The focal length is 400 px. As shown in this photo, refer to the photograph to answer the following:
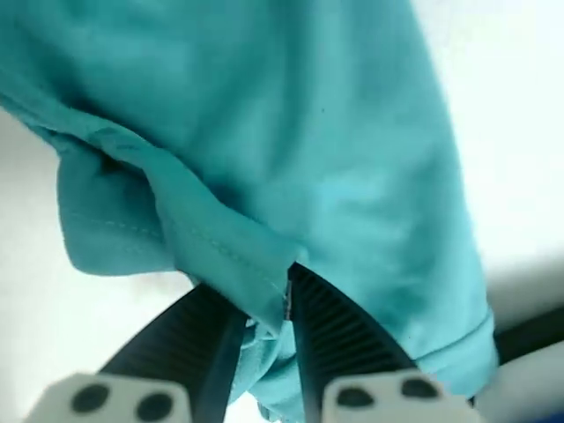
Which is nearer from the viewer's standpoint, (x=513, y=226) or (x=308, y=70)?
(x=308, y=70)

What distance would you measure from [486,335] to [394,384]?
0.341 feet

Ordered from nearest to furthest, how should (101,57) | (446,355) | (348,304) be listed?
1. (348,304)
2. (101,57)
3. (446,355)

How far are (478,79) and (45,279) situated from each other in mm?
190

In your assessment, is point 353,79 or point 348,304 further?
point 353,79

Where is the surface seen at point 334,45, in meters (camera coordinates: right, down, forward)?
(0.014, -0.053, 0.127)

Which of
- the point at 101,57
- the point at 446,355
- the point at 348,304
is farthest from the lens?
the point at 446,355

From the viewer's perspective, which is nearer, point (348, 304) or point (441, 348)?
point (348, 304)

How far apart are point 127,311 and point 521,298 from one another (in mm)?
176

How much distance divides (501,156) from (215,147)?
4.20 inches

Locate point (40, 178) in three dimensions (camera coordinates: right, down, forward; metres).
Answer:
(-0.097, -0.013, 0.154)

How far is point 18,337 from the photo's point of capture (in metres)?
0.18

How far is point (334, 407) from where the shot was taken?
7.0cm

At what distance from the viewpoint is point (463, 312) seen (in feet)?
0.51

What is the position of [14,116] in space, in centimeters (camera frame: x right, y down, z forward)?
(-9.2, -3.2, 13.3)

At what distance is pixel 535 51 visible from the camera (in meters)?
0.14

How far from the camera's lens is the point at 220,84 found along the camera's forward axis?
0.440ft

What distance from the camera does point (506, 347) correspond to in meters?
0.18

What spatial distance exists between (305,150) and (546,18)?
0.299ft

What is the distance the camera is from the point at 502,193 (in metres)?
0.16

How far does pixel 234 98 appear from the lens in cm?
13.5

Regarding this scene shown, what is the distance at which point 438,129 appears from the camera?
140mm
